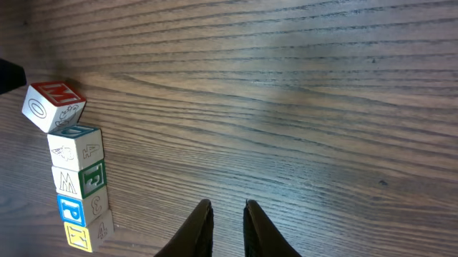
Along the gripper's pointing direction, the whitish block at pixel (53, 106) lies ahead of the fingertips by 10.2 cm.
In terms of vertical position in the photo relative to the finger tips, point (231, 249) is further down.
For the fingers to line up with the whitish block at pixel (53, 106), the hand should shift 14.0 cm left.
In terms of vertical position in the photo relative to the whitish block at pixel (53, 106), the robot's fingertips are further down.
